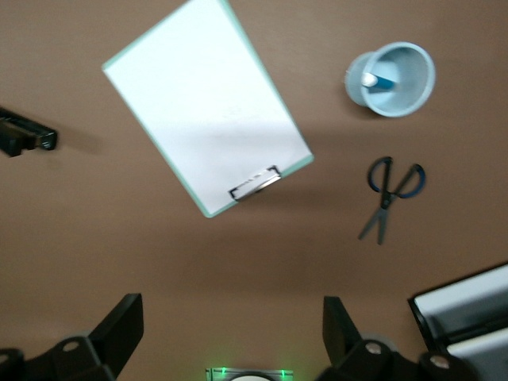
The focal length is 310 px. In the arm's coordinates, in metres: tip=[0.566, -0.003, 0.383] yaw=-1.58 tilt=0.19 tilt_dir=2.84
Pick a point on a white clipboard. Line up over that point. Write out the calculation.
White clipboard: pixel (193, 79)
Spot straight below the gripper: (259, 162)
Gap right in the picture ≈ -0.106 m
Gap up in the picture ≈ 0.136 m
Picture right, in the arm's axes = (cos(yaw), sin(yaw)) = (cos(-1.58), sin(-1.58)) = (-0.009, -1.000)
Picture up, in the arm's axes = (-sin(yaw), cos(yaw)) = (1.000, -0.009)
Move = gap right × picture right + gap up × picture up = -0.106 × (-0.009, -1.000) + 0.136 × (1.000, -0.009) = (0.137, 0.105) m
Goal = tip + move = (0.566, -0.003) + (0.137, 0.105) = (0.703, 0.102) m
Distance to move = √(0.137² + 0.105²) = 0.173 m
Already lined up (within 0.02 m)? 0.173 ≥ 0.02, so no
